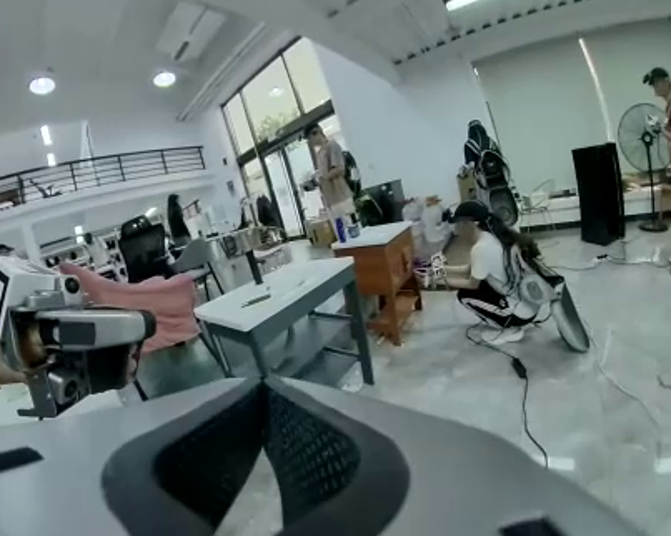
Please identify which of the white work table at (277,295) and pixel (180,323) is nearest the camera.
Pretty sure it's the white work table at (277,295).
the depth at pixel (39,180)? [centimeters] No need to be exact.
It's 301 centimeters away.
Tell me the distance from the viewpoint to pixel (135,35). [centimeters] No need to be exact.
About 284 centimeters from the camera.
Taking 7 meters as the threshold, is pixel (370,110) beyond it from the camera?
No
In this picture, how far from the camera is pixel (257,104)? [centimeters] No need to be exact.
Somewhere near 544 centimeters.
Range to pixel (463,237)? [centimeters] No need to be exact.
That's 385 centimeters.
